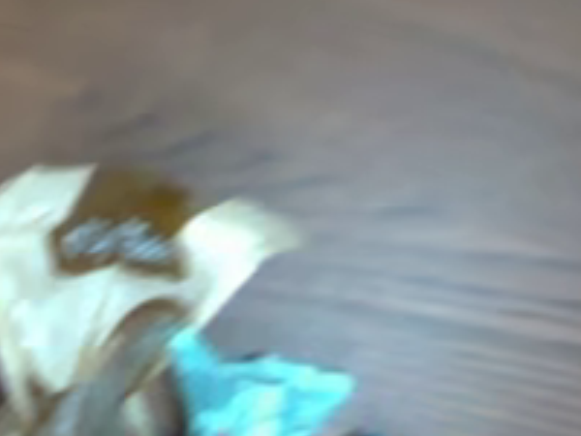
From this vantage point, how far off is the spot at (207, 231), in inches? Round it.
That's 17 inches.
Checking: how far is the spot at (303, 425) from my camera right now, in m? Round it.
0.43 metres or so.
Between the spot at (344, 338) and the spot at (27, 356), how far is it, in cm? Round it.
About 17 centimetres, straight-line.
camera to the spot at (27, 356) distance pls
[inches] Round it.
About 14 inches.
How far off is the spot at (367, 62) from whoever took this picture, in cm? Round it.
49 centimetres, roughly.
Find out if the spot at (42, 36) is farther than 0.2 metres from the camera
yes
